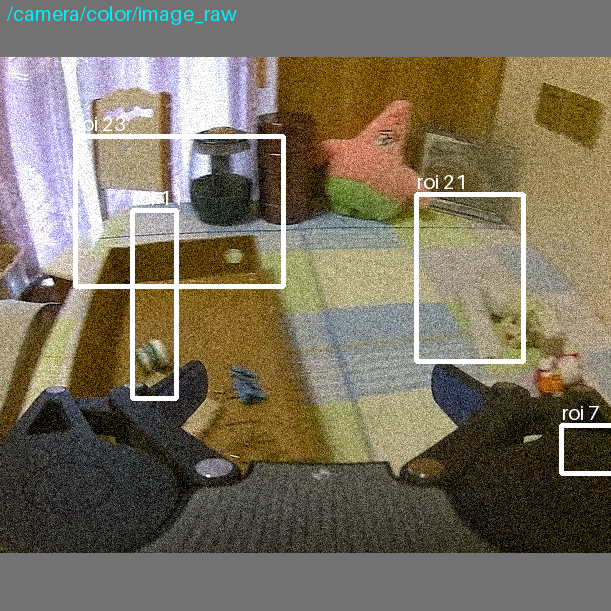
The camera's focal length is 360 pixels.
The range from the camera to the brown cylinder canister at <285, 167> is 58.8 centimetres.
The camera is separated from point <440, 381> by 12.6 centimetres.
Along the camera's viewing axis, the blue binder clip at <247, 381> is 37.0 centimetres out.
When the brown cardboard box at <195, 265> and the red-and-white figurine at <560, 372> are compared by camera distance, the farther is the brown cardboard box.
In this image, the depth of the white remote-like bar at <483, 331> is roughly 43.7 centimetres.
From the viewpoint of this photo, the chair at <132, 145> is 110.5 centimetres away.
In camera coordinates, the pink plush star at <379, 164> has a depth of 59.4 centimetres.
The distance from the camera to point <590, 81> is 38.1 centimetres.
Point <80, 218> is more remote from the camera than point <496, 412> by 136.3 centimetres.
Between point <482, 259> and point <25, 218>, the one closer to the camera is point <482, 259>.
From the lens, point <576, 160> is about 47.4 centimetres away.
